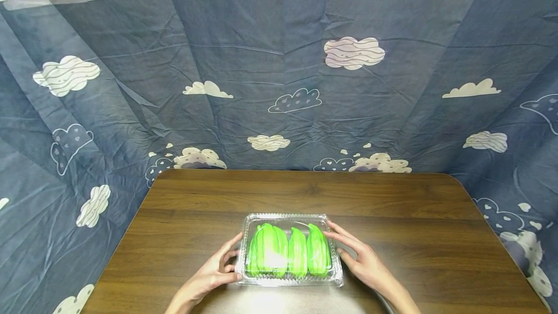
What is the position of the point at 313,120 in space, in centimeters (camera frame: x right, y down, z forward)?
(11.7, -11.2, 58.1)

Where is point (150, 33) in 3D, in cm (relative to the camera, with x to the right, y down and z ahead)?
(-24.3, -27.5, 42.3)

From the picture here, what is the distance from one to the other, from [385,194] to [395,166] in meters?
0.108

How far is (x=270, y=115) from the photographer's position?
0.542m

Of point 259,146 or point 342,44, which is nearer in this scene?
point 342,44

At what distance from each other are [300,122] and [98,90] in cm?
48.8

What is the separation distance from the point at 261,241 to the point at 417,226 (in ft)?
1.387

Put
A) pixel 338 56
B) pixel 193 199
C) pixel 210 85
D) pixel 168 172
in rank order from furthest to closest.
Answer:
pixel 168 172 → pixel 193 199 → pixel 210 85 → pixel 338 56

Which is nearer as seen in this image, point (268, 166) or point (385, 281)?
point (385, 281)

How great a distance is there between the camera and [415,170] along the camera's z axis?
0.678 meters

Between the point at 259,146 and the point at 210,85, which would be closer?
the point at 210,85

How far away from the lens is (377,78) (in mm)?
462

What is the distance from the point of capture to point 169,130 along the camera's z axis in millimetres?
628

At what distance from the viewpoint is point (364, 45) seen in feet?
1.370

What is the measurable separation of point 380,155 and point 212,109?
1.695 feet

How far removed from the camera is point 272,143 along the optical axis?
62.0 centimetres

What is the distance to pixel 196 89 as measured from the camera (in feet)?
1.731

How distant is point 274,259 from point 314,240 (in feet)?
0.341

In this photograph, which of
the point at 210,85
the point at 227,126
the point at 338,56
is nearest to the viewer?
the point at 338,56

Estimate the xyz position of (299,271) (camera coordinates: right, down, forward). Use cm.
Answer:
(6.2, 28.2, 46.8)

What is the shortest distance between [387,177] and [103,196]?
802 millimetres

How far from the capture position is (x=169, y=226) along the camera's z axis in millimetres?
599

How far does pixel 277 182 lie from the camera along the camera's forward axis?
26.95 inches
